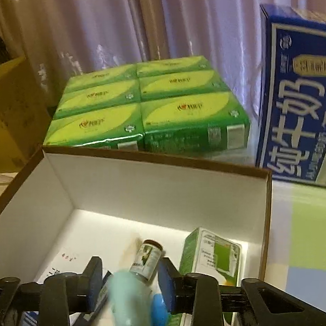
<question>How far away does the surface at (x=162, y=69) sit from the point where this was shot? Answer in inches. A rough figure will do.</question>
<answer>17 inches.</answer>
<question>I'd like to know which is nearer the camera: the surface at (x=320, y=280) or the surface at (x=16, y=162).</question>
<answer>The surface at (x=320, y=280).</answer>
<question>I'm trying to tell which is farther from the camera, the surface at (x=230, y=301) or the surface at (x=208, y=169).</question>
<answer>The surface at (x=208, y=169).</answer>
